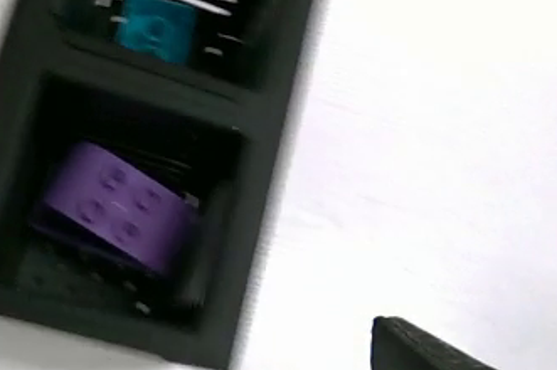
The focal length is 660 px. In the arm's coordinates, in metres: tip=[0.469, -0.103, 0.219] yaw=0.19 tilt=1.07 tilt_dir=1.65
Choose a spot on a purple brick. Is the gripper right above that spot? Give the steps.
Purple brick: pixel (142, 221)
Going straight down, the gripper lands at: (136, 345)
Error right in the image ≈ 0.007 m
Error up in the image ≈ 0.053 m
Image right, in the arm's axes = (cos(yaw), sin(yaw)) = (cos(0.19), sin(0.19)) = (0.982, 0.189)
Image up, in the arm's axes = (-sin(yaw), cos(yaw)) = (-0.189, 0.982)
Move = error right * image right + error up * image up = 0.007 * (0.982, 0.189) + 0.053 * (-0.189, 0.982) = (-0.003, 0.053) m
Goal = tip + move = (0.469, -0.103) + (-0.003, 0.053) = (0.466, -0.050) m
Distance to move = sqrt((-0.003)^2 + 0.053^2) = 0.053 m
Lined up (within 0.02 m)? 0.053 >= 0.02, so no
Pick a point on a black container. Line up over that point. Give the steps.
Black container: pixel (201, 120)
Going straight down, the gripper lands at: (136, 345)
Error right in the image ≈ 0.023 m
Error up in the image ≈ 0.080 m
Image right, in the arm's axes = (cos(yaw), sin(yaw)) = (cos(0.19), sin(0.19)) = (0.982, 0.189)
Image up, in the arm's axes = (-sin(yaw), cos(yaw)) = (-0.189, 0.982)
Move = error right * image right + error up * image up = 0.023 * (0.982, 0.189) + 0.080 * (-0.189, 0.982) = (0.007, 0.083) m
Goal = tip + move = (0.469, -0.103) + (0.007, 0.083) = (0.476, -0.020) m
Distance to move = sqrt(0.007^2 + 0.083^2) = 0.083 m
Already lined up (within 0.02 m)? 0.083 >= 0.02, so no
